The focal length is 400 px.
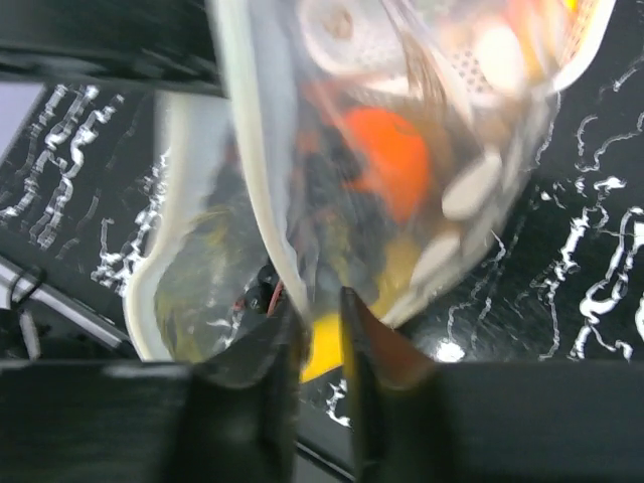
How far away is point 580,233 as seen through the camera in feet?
1.099

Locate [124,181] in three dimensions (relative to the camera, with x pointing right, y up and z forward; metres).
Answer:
(-0.229, 0.073, 0.445)

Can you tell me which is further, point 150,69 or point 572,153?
point 572,153

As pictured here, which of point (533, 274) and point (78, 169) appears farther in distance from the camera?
point (78, 169)

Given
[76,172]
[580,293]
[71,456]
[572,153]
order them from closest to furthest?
[71,456] → [580,293] → [572,153] → [76,172]

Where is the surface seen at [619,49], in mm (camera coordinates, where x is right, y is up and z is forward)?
(273, 182, 363)

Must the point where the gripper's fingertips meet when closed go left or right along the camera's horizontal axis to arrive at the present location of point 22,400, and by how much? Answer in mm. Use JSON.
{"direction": "left", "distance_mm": 23}

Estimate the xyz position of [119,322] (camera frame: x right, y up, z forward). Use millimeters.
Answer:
(-216, -80, 409)

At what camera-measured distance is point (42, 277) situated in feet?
1.446

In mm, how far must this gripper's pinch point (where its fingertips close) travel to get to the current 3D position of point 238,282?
248

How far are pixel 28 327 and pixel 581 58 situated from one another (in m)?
0.471

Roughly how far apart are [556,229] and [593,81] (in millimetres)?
148

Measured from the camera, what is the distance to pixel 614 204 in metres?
0.334

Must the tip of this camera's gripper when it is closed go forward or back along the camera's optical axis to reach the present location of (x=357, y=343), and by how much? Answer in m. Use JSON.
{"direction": "back", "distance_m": 0.055}

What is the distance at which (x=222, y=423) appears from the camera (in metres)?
0.050

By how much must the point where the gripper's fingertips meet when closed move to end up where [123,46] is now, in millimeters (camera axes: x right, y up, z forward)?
(-28, 49, -91)

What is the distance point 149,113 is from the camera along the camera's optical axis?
1.507 feet

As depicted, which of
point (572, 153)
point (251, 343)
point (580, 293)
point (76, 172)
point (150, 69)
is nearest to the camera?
point (150, 69)

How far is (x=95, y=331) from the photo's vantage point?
406 mm

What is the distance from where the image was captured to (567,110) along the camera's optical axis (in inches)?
14.17

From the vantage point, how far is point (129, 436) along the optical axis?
33 millimetres

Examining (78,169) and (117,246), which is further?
(78,169)

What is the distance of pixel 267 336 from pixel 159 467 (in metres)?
0.059

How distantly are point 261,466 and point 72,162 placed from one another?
0.509m

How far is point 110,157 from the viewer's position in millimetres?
457

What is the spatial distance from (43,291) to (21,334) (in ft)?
0.491

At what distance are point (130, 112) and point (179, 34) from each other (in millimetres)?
472
